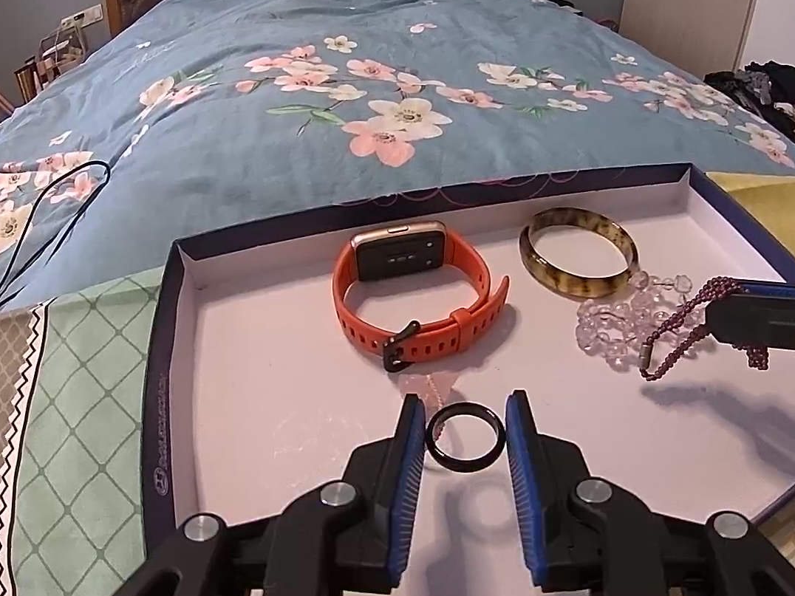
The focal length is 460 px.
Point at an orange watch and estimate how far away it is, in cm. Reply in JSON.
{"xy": [403, 249], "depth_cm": 19.7}
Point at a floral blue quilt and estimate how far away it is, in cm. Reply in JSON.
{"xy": [213, 66], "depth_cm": 56.6}
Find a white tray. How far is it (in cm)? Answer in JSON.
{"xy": [271, 399], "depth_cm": 15.9}
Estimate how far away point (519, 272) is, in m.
0.22
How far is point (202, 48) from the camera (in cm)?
64.3
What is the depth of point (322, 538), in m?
0.07
